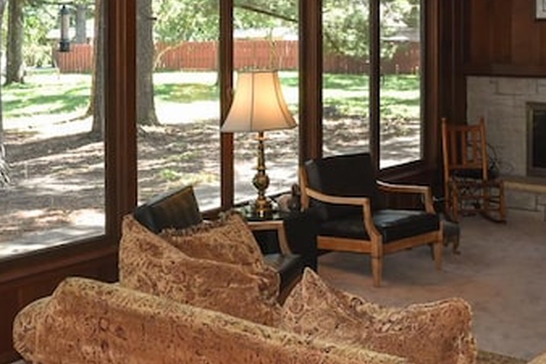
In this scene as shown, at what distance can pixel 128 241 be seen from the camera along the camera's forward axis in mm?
3154

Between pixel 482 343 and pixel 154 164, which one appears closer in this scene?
pixel 482 343

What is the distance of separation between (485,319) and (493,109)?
11.6 ft

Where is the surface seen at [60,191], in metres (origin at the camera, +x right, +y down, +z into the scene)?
(-1.13, 0.05, 5.04)

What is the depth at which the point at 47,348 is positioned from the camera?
2961mm

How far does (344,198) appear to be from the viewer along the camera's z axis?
605 cm

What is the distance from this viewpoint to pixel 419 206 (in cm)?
759

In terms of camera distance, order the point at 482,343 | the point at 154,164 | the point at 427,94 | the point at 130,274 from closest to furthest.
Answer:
the point at 130,274 → the point at 482,343 → the point at 154,164 → the point at 427,94

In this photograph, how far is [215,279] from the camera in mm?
3043

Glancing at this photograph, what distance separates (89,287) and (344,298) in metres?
0.82

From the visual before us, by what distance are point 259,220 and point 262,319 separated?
8.24 ft

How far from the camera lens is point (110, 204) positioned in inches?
207

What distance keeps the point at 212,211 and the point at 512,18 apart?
371 cm

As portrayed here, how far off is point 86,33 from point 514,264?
10.6 feet

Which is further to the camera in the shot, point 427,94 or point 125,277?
point 427,94

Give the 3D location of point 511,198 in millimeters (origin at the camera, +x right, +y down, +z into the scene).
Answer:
(2066, 142, 7950)

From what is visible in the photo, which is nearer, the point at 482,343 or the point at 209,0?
the point at 482,343

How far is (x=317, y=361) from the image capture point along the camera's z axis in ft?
7.15

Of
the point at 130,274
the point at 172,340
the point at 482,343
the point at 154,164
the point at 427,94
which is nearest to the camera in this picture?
the point at 172,340

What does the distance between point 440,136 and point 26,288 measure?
13.9 feet

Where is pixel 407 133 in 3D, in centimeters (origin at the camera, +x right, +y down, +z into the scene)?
(113, -41, 772)

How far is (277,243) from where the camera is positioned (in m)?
5.50

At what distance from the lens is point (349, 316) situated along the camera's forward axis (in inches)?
96.2
